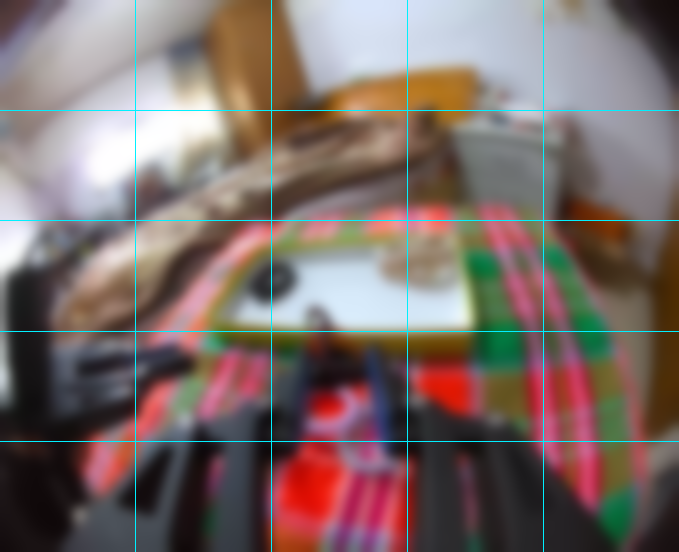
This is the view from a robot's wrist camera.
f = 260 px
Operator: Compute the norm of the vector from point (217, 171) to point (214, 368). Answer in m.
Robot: About 2.363m
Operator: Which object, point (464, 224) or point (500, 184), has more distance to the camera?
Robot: Point (500, 184)
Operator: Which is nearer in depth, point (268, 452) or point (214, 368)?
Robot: Point (268, 452)
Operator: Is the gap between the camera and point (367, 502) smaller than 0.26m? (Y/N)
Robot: Y
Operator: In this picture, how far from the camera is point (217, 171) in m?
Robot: About 2.076m
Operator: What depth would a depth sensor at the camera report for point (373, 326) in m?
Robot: About 0.249m
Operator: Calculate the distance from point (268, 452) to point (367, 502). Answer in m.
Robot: About 0.120m
